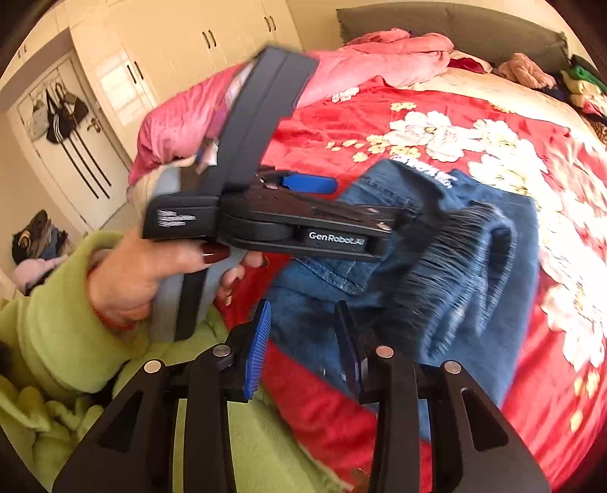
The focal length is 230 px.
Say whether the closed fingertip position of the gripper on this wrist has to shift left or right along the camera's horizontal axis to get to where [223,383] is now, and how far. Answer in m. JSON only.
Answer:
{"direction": "left", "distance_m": 0.027}

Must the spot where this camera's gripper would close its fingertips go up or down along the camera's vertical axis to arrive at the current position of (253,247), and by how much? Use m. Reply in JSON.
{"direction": "up", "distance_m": 0.038}

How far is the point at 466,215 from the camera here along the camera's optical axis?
0.381 feet

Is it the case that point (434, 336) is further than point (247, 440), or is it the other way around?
point (247, 440)

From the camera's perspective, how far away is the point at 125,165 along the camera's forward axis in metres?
1.92

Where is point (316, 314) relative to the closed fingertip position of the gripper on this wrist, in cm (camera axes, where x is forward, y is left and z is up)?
(2.5, -0.9, -0.7)

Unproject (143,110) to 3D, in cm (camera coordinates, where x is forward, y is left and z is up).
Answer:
(144.3, 141.1, 124.5)

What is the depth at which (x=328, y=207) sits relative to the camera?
115 mm

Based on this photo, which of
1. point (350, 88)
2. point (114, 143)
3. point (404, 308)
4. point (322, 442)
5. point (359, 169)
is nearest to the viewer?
point (404, 308)

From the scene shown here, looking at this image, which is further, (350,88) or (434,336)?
(350,88)

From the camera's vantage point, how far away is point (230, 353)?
0.252 feet

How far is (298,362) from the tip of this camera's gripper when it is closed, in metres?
0.06

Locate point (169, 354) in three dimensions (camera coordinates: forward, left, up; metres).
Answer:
(0.168, 0.118, -0.093)

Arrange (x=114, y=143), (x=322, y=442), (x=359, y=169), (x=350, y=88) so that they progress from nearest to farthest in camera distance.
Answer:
(x=322, y=442), (x=359, y=169), (x=350, y=88), (x=114, y=143)

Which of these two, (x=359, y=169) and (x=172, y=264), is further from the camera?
(x=359, y=169)

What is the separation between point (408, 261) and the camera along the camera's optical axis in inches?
5.48

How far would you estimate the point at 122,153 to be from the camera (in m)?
1.77

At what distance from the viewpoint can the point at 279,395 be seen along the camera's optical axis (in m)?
0.17

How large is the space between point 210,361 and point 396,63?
93.0 centimetres

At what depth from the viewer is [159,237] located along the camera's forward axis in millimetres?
93

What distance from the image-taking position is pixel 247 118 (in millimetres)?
89

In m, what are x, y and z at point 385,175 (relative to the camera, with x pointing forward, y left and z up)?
(0.191, -0.075, 0.067)

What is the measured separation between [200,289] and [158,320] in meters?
0.04

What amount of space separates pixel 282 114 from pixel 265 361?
0.18 m

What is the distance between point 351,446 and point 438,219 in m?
0.17

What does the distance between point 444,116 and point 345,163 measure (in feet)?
0.77

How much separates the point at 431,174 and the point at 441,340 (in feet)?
0.51
